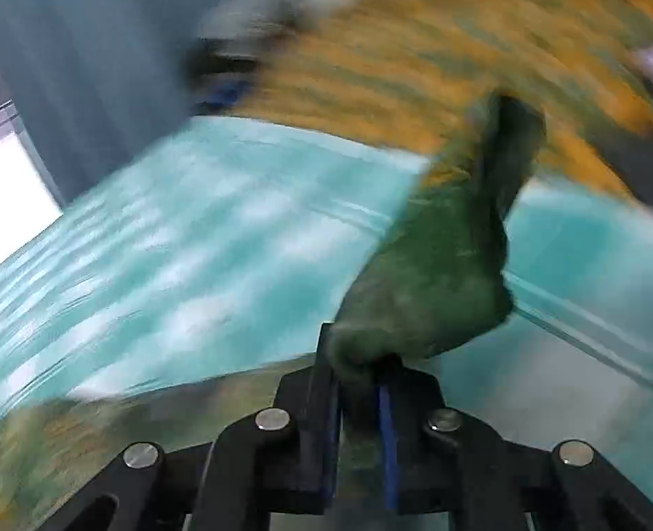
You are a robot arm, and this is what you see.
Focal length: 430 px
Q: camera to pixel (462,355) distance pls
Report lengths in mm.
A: 269 millimetres
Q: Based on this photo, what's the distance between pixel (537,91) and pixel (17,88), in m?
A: 2.415 metres
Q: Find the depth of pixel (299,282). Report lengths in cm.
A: 43.6 centimetres
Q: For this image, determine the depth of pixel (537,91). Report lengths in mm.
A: 431 millimetres
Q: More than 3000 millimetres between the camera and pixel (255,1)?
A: Nope
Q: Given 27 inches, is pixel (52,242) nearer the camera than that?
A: Nope
